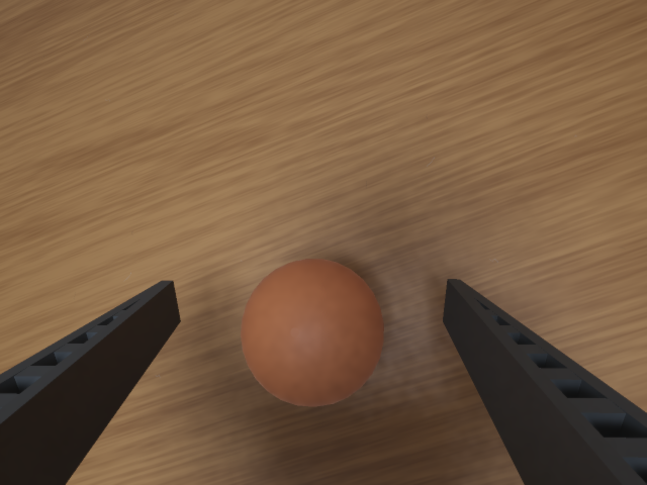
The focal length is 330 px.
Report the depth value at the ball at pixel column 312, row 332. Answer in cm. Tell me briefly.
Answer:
The distance between the lens and the ball at pixel column 312, row 332 is 10.8 cm.
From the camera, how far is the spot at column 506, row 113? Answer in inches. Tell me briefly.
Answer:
The z-distance from the camera to the spot at column 506, row 113 is 6.6 in.
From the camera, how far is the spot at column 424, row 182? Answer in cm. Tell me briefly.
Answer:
The distance from the camera to the spot at column 424, row 182 is 16.9 cm.
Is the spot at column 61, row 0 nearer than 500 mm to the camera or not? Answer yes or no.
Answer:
Yes.
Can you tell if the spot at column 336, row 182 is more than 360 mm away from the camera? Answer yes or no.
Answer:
No.
